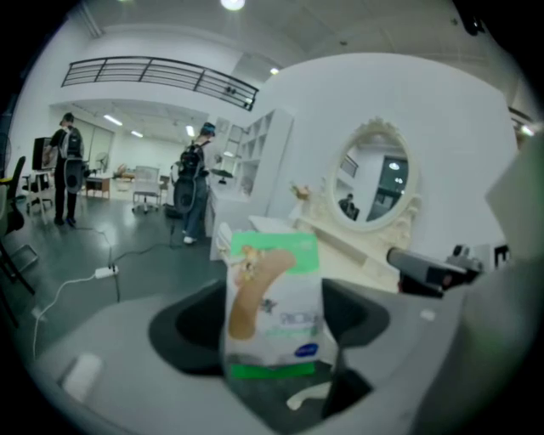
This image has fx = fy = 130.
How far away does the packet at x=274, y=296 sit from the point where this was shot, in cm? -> 7.8 cm
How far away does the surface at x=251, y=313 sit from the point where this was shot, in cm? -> 7.3 cm
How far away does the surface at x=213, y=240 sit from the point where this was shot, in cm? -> 133.8 cm
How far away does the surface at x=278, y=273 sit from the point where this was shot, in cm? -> 8.4 cm
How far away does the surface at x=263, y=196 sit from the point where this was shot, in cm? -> 145.2 cm
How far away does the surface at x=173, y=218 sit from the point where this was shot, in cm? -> 207.3 cm
